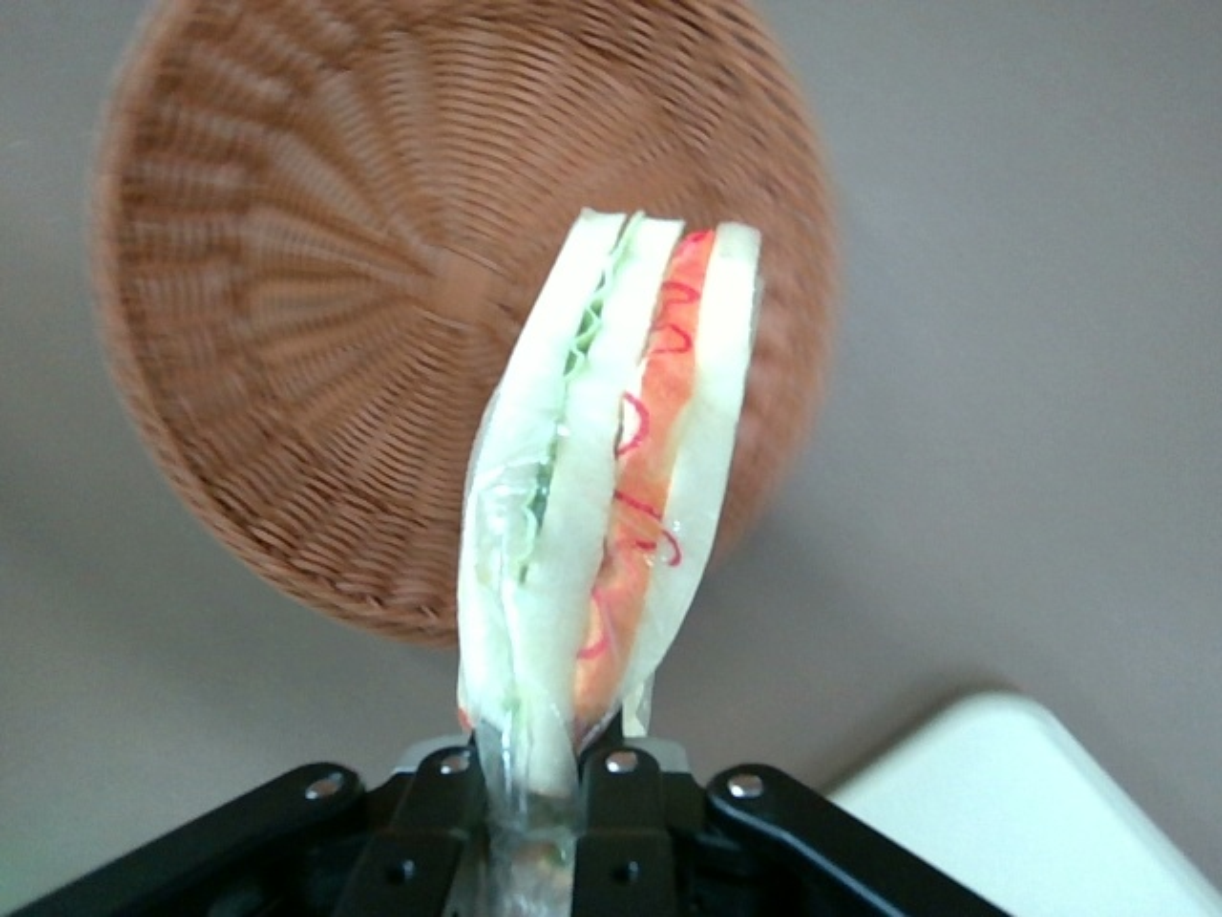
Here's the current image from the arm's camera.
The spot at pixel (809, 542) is 0in above the tabletop.
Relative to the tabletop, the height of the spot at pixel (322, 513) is 1in.
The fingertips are 7in off the tabletop.
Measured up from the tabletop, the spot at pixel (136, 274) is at 2in.
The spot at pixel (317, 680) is 0in above the tabletop.
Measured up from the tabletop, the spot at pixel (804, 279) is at 2in.
